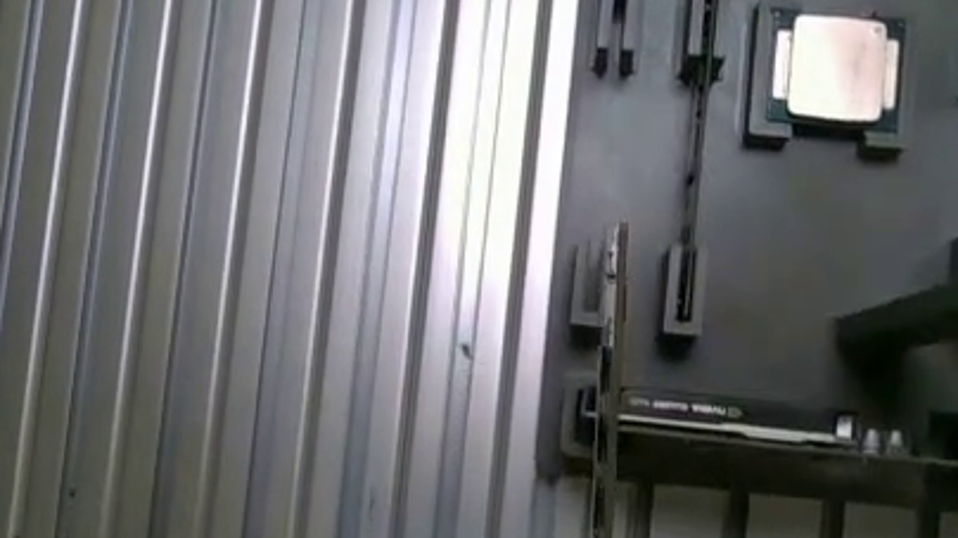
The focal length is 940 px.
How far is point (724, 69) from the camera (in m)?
0.39
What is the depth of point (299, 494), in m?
0.39
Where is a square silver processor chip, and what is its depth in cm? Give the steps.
Pixel: (835, 62)
Edge pixels: (777, 64), (897, 74)
Size in pixels = √((897 − 777)² + (74 − 64)²) = 120 px
Actual size ≈ 4.8 cm
Distance from the camera = focal length × actual size / size in pixels = 940 × 4.8 / 120 = 37.6 cm
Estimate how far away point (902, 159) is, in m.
0.38
